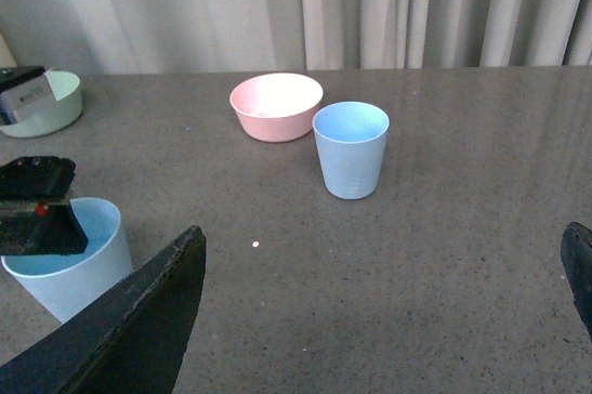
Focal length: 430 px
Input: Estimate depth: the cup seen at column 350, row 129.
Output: I'd say 473 mm.
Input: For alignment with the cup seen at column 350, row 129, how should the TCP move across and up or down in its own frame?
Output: Shift 5 mm left and 158 mm down.
